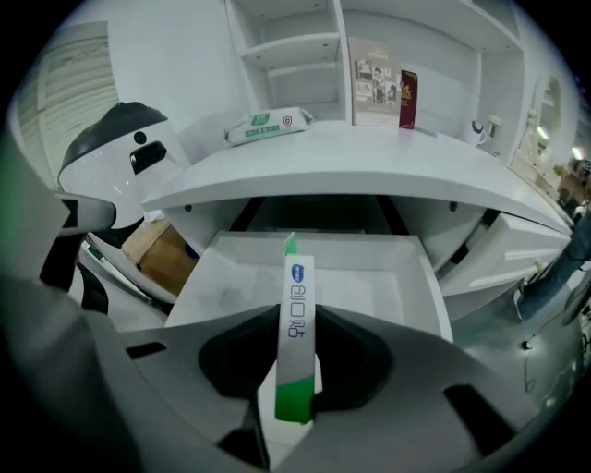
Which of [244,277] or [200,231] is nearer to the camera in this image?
[200,231]

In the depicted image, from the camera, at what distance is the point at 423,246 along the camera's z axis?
0.18 metres

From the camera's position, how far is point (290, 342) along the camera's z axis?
0.265 ft

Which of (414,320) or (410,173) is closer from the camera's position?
(410,173)

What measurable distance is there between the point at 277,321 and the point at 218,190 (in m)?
0.11

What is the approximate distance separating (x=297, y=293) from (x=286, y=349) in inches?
1.57

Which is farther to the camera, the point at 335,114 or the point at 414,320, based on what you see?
the point at 335,114

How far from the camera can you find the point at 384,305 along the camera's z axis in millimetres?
198

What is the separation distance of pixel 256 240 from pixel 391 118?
1.818ft

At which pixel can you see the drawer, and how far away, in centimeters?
(368, 283), 22.6 centimeters

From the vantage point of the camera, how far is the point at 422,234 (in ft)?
0.61

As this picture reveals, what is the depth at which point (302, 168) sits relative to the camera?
0.08m

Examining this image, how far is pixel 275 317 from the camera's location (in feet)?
0.29

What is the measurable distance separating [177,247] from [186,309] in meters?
0.17

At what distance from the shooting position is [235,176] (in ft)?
0.30

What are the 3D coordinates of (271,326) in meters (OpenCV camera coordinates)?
(-0.018, 0.061, 0.084)

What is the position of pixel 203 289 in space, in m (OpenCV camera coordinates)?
(-0.162, 0.092, 0.204)

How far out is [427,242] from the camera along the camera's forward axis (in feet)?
0.56
